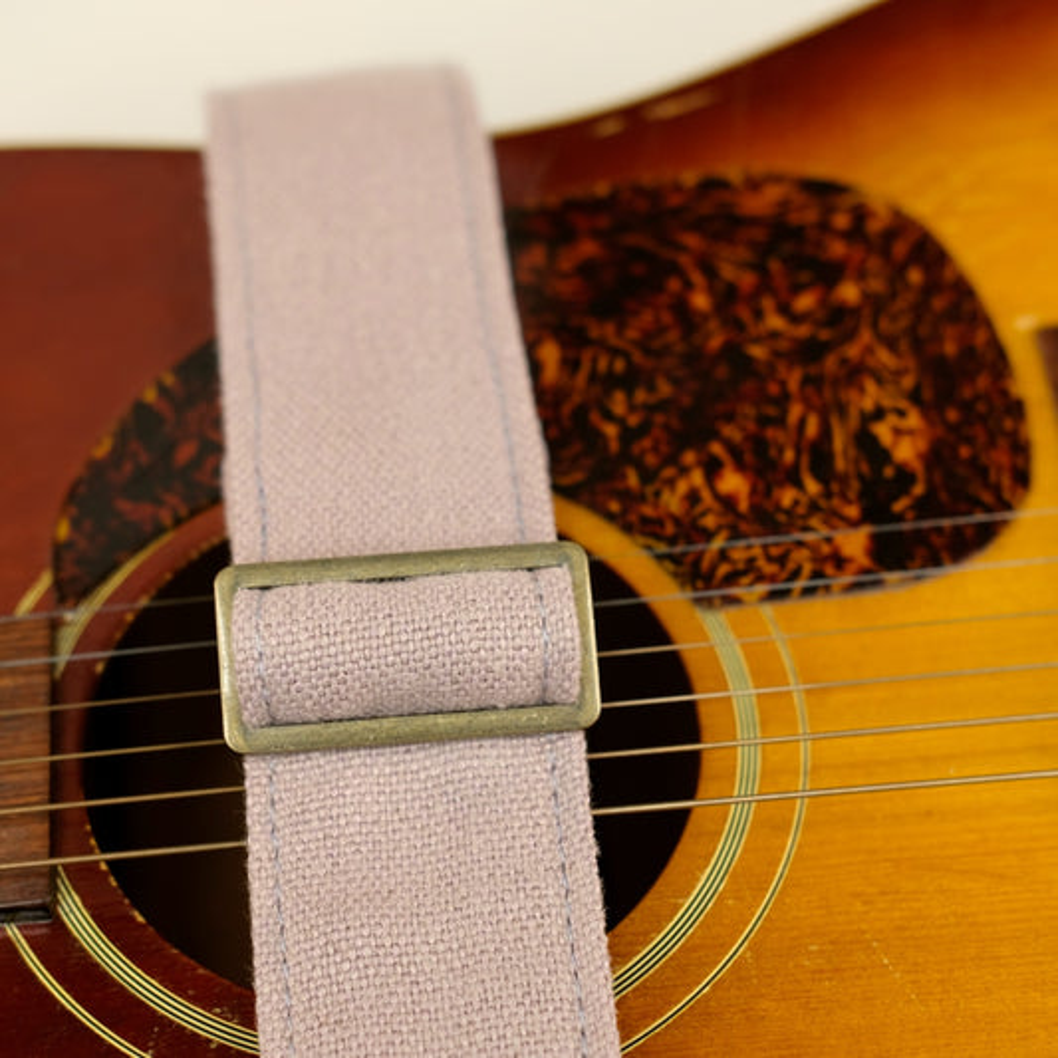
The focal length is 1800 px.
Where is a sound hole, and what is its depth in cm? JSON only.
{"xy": [217, 816], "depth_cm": 29.1}
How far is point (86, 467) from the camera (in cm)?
31.3
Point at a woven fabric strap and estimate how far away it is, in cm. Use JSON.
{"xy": [382, 475], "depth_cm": 30.1}
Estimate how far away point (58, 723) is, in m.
0.294
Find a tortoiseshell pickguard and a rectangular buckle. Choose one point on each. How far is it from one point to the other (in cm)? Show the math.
Tortoiseshell pickguard: pixel (691, 392), depth ~ 32.1 cm
Rectangular buckle: pixel (421, 721), depth ~ 28.0 cm
Gap across the image ~ 7.1 cm
Depth gap = 32.1 - 28.0 = 4.1 cm
Total distance = sqrt(gap across the image**2 + depth gap**2) = sqrt(7.1**2 + 4.1**2) = 8.2 cm
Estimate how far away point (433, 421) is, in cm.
30.8
